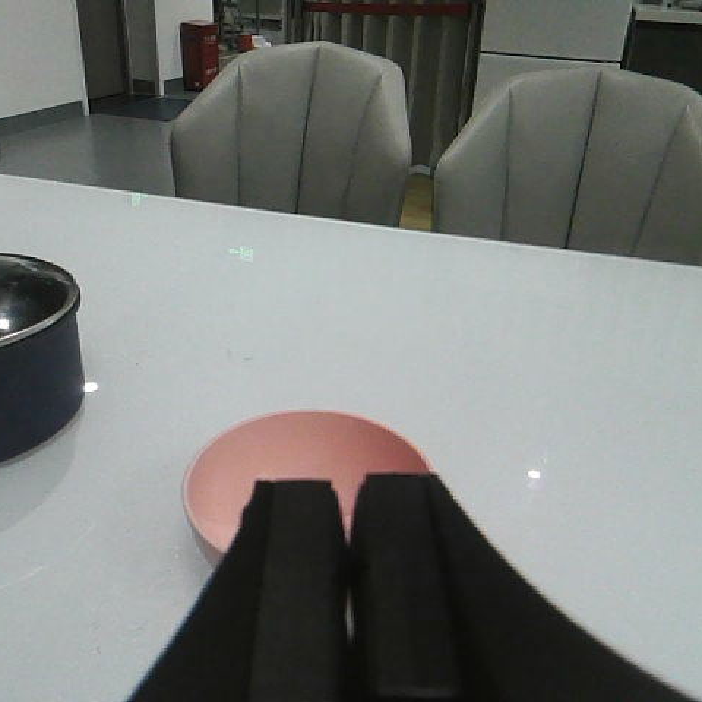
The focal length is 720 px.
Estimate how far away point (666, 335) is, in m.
0.696
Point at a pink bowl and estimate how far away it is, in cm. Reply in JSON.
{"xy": [337, 446], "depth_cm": 44.9}
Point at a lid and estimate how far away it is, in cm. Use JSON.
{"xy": [2, 299], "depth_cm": 48.7}
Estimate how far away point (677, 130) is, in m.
1.176
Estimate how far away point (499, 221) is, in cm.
128.6
